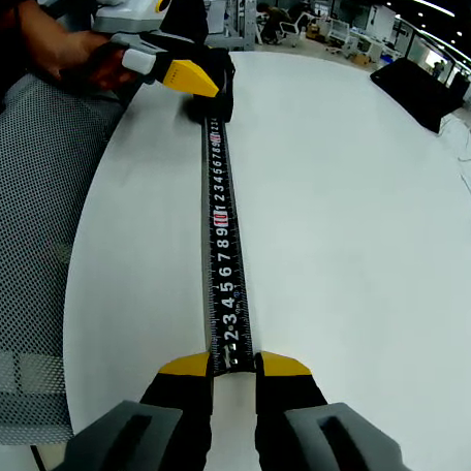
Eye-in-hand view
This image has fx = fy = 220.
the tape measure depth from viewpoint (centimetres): 11
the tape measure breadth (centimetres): 2
